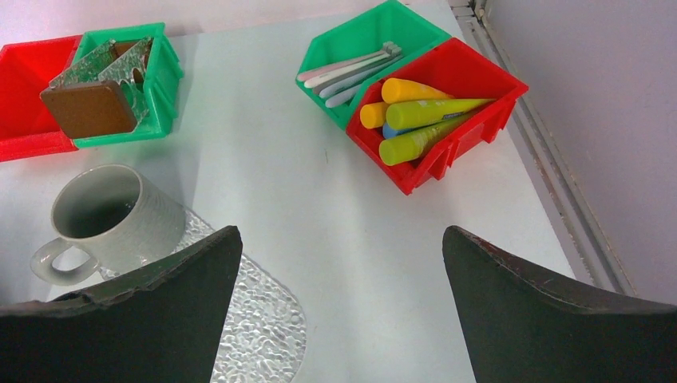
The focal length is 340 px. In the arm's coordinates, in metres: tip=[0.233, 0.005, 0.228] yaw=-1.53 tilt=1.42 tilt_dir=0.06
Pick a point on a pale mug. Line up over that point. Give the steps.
Pale mug: pixel (128, 227)
Spot straight below the gripper: (366, 324)
Error right in the picture ≈ -0.223 m
Error up in the picture ≈ 0.077 m
Picture right, in the arm's axes = (cos(yaw), sin(yaw)) = (cos(-1.53), sin(-1.53)) = (0.041, -0.999)
Picture up, in the arm's axes = (-sin(yaw), cos(yaw)) = (0.999, 0.041)
Move = error right × picture right + error up × picture up = -0.223 × (0.041, -0.999) + 0.077 × (0.999, 0.041) = (0.068, 0.226) m
New position = tip + move = (0.233, 0.005) + (0.068, 0.226) = (0.301, 0.231) m
Distance to move = √(0.068² + 0.226²) = 0.236 m
Lined up already (within 0.02 m)? 0.236 ≥ 0.02, so no
